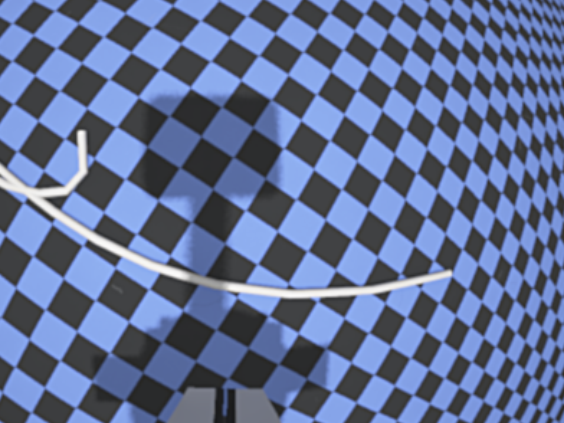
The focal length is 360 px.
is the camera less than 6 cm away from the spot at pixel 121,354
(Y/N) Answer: N
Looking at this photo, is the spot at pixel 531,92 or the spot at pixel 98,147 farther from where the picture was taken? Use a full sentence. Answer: Between the spot at pixel 531,92 and the spot at pixel 98,147, the more distant from the lens is the spot at pixel 531,92.
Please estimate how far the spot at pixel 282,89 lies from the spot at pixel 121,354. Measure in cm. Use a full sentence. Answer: As the crow flies, the spot at pixel 282,89 to the spot at pixel 121,354 is 12.1 cm.
